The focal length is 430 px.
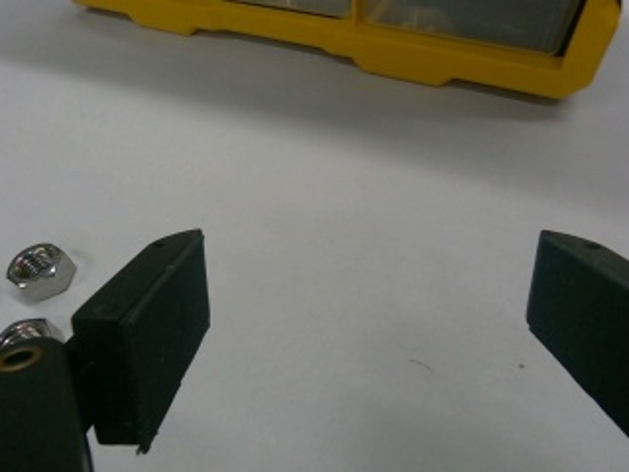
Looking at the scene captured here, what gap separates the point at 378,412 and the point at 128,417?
0.310ft

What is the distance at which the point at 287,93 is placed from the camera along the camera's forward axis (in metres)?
0.263

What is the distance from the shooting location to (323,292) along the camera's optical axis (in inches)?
6.83

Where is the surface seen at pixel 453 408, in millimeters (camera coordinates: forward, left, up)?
(141, -46, -57)

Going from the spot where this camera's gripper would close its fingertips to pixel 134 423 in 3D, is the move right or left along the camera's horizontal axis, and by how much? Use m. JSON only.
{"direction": "left", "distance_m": 0.041}

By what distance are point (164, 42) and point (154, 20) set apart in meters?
0.022

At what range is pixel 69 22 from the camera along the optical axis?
13.68 inches

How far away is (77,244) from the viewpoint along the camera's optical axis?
19.9 cm

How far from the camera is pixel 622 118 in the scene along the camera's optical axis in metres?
0.228

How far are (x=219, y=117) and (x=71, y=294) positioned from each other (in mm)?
127

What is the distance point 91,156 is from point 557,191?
242mm

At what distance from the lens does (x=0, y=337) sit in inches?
6.16

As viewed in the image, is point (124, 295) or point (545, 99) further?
point (545, 99)

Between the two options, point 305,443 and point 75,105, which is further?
point 75,105

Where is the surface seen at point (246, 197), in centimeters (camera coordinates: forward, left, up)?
(21.0, 3.3, 1.9)

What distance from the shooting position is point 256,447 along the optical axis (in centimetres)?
13.8

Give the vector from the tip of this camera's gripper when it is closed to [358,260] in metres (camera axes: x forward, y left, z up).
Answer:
(0.070, -0.007, -0.004)

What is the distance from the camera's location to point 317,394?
0.484 ft

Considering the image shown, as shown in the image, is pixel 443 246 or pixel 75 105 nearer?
pixel 443 246

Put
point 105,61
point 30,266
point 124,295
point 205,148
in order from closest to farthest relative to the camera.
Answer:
point 124,295 < point 30,266 < point 205,148 < point 105,61

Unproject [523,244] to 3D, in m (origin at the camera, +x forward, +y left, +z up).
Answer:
(0.180, -0.090, -0.004)

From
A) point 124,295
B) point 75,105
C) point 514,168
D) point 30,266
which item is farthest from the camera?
point 75,105

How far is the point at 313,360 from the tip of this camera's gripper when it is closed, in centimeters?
5.9

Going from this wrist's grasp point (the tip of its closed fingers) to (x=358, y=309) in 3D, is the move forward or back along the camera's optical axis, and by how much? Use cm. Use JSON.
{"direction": "forward", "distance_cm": 5.5}

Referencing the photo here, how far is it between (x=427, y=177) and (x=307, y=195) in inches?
2.36

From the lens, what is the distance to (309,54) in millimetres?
292
